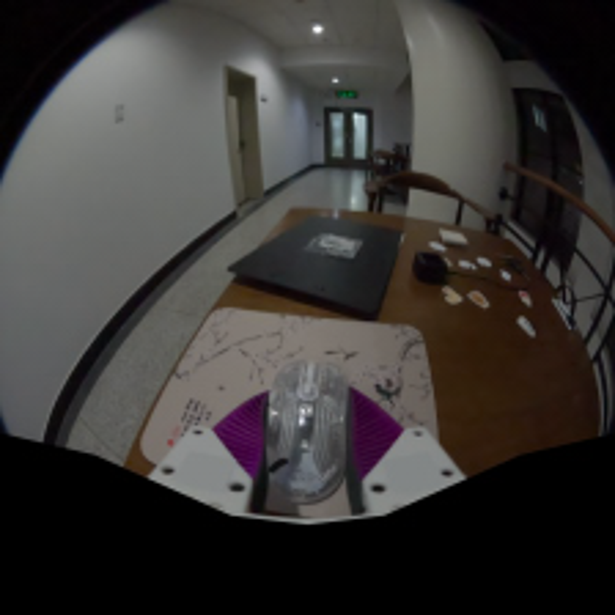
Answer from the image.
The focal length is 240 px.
camera range to the spot at 415,215 ... 164.7 cm.
Euclidean the spot at 336,193–the spot at 506,319 ... 395.4 cm.
the spot at 336,193 camera range ... 372.0 cm.
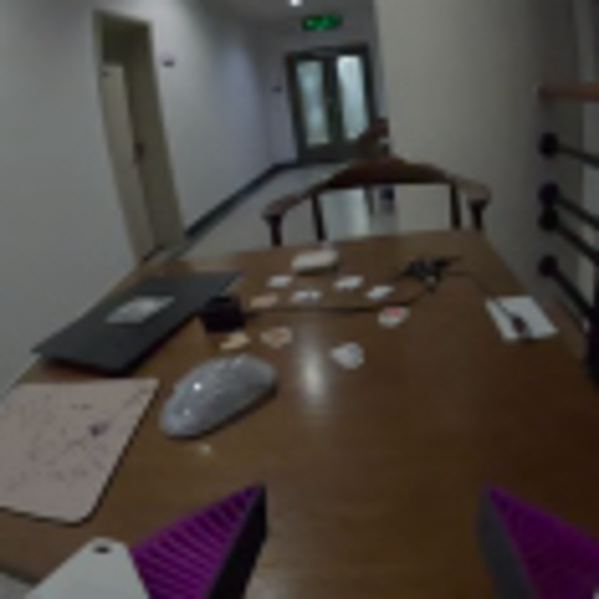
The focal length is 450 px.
camera range to the spot at 17,478 ... 36.1 cm.
Euclidean the spot at 110,217–the spot at 565,63 ... 279.8 cm.
the spot at 166,94 camera range ... 356.7 cm.
